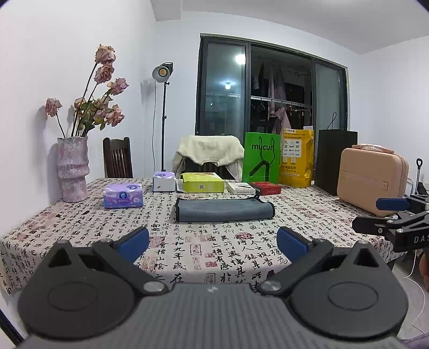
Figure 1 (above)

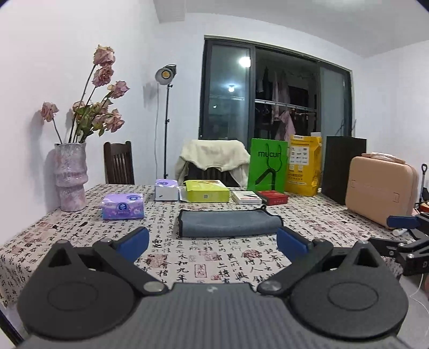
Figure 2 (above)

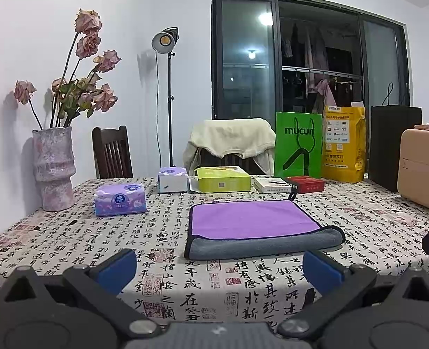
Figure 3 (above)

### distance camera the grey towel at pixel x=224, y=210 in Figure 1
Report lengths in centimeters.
57.9 cm

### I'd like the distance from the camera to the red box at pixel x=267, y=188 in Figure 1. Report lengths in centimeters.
84.2 cm

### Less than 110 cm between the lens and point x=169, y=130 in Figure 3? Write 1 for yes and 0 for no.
0

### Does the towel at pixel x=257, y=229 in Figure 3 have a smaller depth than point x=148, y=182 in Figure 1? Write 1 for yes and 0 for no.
1

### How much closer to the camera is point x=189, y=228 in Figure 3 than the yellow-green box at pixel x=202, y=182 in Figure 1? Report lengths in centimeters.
28.5 cm

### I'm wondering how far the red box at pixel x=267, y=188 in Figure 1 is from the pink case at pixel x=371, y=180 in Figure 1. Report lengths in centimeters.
44.8 cm

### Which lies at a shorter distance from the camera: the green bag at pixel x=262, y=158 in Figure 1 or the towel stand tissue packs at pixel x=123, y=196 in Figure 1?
The towel stand tissue packs

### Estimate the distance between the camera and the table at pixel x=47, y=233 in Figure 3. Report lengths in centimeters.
50.7 cm

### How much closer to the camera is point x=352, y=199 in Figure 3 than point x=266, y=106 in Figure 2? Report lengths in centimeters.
255.3 cm

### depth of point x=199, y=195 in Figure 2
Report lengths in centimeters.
79.6 cm

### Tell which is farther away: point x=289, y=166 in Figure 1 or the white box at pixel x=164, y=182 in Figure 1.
Point x=289, y=166 in Figure 1

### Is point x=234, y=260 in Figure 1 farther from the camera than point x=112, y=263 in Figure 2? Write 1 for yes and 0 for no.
1

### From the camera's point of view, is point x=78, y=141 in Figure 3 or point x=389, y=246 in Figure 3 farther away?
Point x=78, y=141 in Figure 3

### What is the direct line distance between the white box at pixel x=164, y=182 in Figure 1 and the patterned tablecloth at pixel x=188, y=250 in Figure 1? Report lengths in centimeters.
46.3 cm

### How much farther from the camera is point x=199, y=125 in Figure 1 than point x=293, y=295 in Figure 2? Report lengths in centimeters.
235.2 cm

